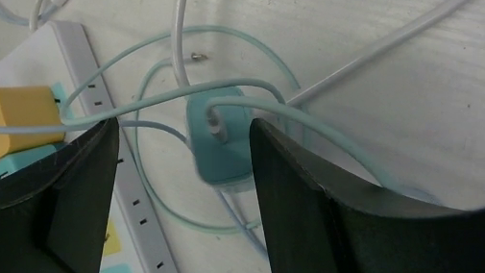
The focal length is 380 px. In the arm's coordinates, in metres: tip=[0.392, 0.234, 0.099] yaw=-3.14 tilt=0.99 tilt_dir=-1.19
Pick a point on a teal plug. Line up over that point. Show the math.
Teal plug: at (223, 160)
Where the gripper would land: (206, 123)
Gap right in the picture ≈ 0.007 m
Gap up in the picture ≈ -0.016 m
Picture right, in the arm's axes = (cos(yaw), sin(yaw)) = (cos(-3.14), sin(-3.14)) = (-1.000, -0.002)
Picture up, in the arm's axes = (-sin(yaw), cos(yaw)) = (0.002, -1.000)
Move = gap right * picture right + gap up * picture up = 0.007 * (-1.000, -0.002) + (-0.016) * (0.002, -1.000) = (-0.007, 0.016) m
Target = tip + move = (0.392, 0.234) + (-0.007, 0.016) = (0.385, 0.250) m
Distance to move = sqrt((-0.007)^2 + 0.016^2) = 0.017 m
Lined up already (within 0.02 m)? 0.017 < 0.02, so yes
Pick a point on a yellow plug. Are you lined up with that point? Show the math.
Yellow plug: at (5, 107)
Where the gripper would land: (206, 123)
Gap right in the picture ≈ -0.131 m
Gap up in the picture ≈ 0.004 m
Picture right, in the arm's axes = (cos(yaw), sin(yaw)) = (cos(-3.14), sin(-3.14)) = (-1.000, -0.002)
Picture up, in the arm's axes = (-sin(yaw), cos(yaw)) = (0.002, -1.000)
Move = gap right * picture right + gap up * picture up = -0.131 * (-1.000, -0.002) + 0.004 * (0.002, -1.000) = (0.131, -0.004) m
Target = tip + move = (0.392, 0.234) + (0.131, -0.004) = (0.523, 0.230) m
Distance to move = sqrt(0.131^2 + (-0.004)^2) = 0.131 m
Lined up (within 0.02 m)? 0.131 >= 0.02, so no
